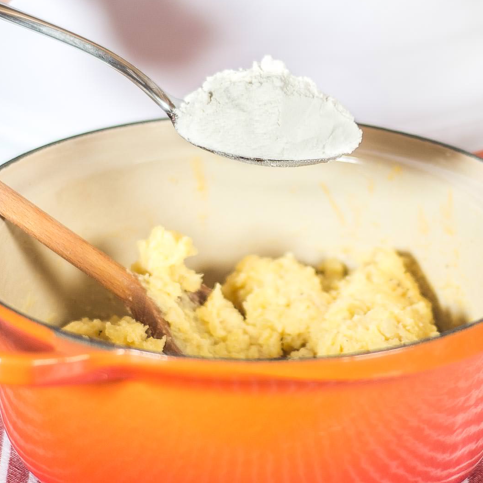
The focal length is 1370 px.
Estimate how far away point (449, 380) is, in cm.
45.0
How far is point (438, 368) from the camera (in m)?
0.439
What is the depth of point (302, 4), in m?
0.644
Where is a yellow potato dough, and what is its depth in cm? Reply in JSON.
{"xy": [273, 305], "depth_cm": 55.7}
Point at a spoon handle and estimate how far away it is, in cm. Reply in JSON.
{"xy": [50, 31], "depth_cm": 52.1}
